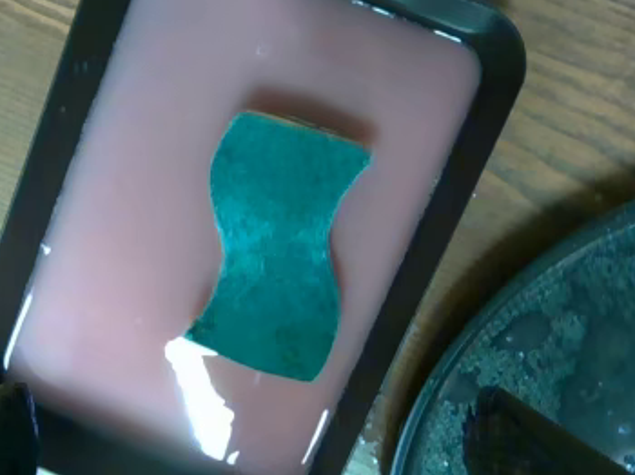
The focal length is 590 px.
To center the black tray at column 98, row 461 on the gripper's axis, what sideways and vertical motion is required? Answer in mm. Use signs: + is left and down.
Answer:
[77, 175]
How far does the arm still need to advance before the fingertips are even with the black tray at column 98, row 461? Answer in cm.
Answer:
14.0
